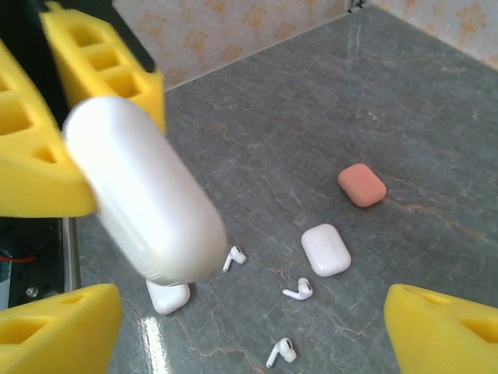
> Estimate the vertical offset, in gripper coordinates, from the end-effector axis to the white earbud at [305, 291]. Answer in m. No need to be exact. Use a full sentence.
The up/down offset of the white earbud at [305, 291] from the tool axis, in gripper coordinates, is 0.18 m down.
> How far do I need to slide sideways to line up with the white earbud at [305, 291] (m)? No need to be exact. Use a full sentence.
Seen from the wrist camera, the white earbud at [305, 291] is offset from the fingertips by 0.06 m right.
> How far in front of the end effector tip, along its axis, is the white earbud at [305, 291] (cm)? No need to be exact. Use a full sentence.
The approach depth from the fingertips to the white earbud at [305, 291] is about 18 cm.
